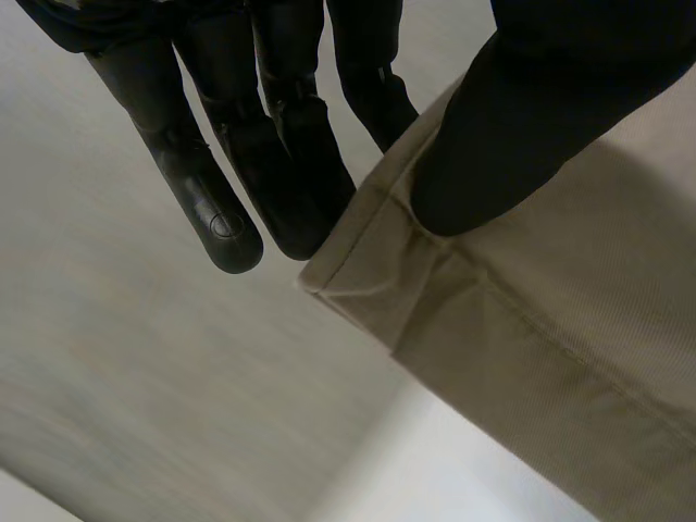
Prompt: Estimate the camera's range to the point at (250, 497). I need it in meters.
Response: That's 0.602 meters.

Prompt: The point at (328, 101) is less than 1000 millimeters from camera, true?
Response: Yes

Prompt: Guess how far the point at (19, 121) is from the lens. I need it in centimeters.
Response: The camera is 56.2 centimeters from the point at (19, 121).

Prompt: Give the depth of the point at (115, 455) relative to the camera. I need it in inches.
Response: Close to 22.8 inches.

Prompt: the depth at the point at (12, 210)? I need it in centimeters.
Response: Close to 56.3 centimeters.

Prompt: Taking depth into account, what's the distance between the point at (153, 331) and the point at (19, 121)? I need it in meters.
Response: Best guess: 0.330 meters.

